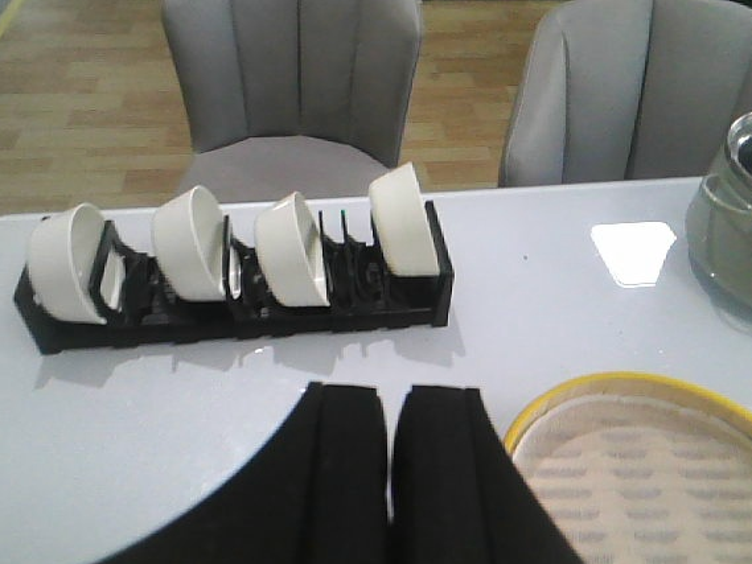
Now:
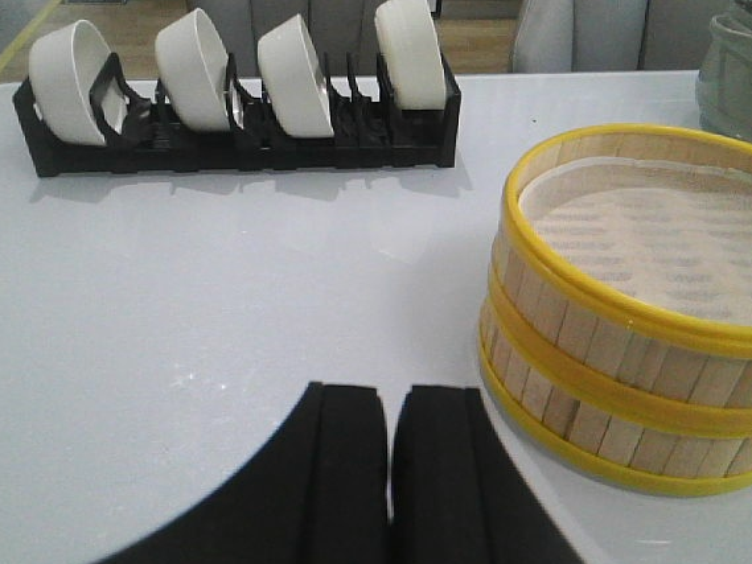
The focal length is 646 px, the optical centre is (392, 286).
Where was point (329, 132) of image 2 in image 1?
[324, 302]
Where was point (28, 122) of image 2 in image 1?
[28, 308]
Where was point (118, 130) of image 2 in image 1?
[116, 304]
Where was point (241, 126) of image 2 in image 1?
[237, 290]
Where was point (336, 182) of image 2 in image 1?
[333, 349]
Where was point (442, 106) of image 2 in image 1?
[434, 275]
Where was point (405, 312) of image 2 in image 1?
hidden
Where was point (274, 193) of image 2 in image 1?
[272, 366]
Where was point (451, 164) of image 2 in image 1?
[444, 323]
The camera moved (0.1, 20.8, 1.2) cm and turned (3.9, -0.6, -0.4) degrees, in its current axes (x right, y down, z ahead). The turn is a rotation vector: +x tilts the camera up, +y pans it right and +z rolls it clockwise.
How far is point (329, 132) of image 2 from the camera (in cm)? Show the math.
Match in image 1: (324, 302)
Lens distortion: small
Without the rotation = (324, 302) rotated by (-3.9, 0.6, 0.4) degrees = (330, 346)
Disparity in y = 346 - 132 = 214 px
Pixels from centre = 346 - 286 = 60 px
Depth = (focal length * move down - pixels from centre * move ahead) / disparity = (646 * 20.8 - 60 * 1.2) / 214 = (13436.8 - 72) / 214 = 13364.8 / 214 = 62.5 cm
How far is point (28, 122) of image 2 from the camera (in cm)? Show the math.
Match in image 1: (28, 308)
Lens distortion: small
Without the rotation = (28, 308) rotated by (-3.9, 0.6, 0.4) degrees = (35, 349)
Disparity in y = 349 - 122 = 227 px
Pixels from centre = 349 - 286 = 63 px
Depth = (focal length * move down - pixels from centre * move ahead) / disparity = (646 * 20.8 - 63 * 1.2) / 227 = (13436.8 - 75.6) / 227 = 13361.2 / 227 = 58.9 cm
